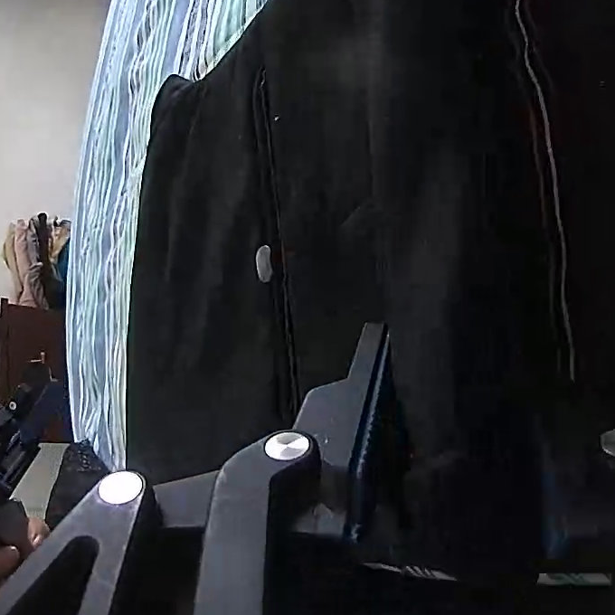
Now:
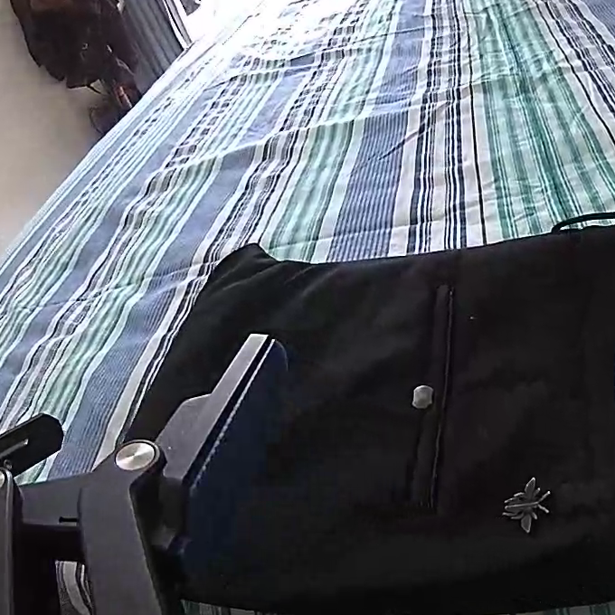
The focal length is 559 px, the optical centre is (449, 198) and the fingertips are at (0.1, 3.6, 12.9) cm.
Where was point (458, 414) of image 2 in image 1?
[296, 286]
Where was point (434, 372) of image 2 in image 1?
[267, 217]
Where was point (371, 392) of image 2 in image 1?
[239, 269]
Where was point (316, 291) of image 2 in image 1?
[197, 123]
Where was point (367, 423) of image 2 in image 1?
[242, 315]
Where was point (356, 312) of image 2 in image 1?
[219, 143]
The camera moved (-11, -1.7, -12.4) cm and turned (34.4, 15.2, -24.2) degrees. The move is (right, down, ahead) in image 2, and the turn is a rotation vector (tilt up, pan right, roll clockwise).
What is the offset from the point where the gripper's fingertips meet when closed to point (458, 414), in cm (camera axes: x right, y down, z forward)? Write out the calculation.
Same point in image 1: (296, 286)
Lens distortion: small
With the camera's turn undone = (296, 286) rotated by (-34.4, -15.2, 24.2) degrees = (-93, 599)
Disparity in x = -93 − 458 = -551 px
Pixels from centre = -93 − 449 = -542 px
Depth = (focal length × move right − pixels from centre × move ahead) ÷ disparity = (559 × (-11) − (-542) × (-12.4)) ÷ (-551) = (-6149 − 6720.8) ÷ (-551) = -12869.8 ÷ (-551) = 23.4 cm
Right of the camera ≈ 0.4 cm
Down from the camera ≈ 9.5 cm
From the fingertips = (right, down, depth) − fingertips = (0.4, 9.5, 23.4) − (0.1, 3.6, 12.9) = (0.3, 5.9, 10.5) cm
Between the fingers? no
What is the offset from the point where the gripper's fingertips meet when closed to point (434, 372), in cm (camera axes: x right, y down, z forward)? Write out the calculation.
Same point in image 1: (267, 217)
Lens distortion: small
With the camera's turn undone = (267, 217) rotated by (-34.4, -15.2, 24.2) degrees = (-50, 475)
Disparity in x = -50 − 434 = -484 px
Pixels from centre = -50 − 449 = -499 px
Depth = (focal length × move right − pixels from centre × move ahead) ÷ disparity = (559 × (-11) − (-499) × (-12.4)) ÷ (-484) = (-6149 − 6187.6) ÷ (-484) = -12336.6 ÷ (-484) = 25.5 cm
Right of the camera ≈ -0.7 cm
Down from the camera ≈ 8.2 cm
From the fingertips = (right, down, depth) − fingertips = (-0.7, 8.2, 25.5) − (0.1, 3.6, 12.9) = (-0.8, 4.6, 12.6) cm
Between the fingers? no
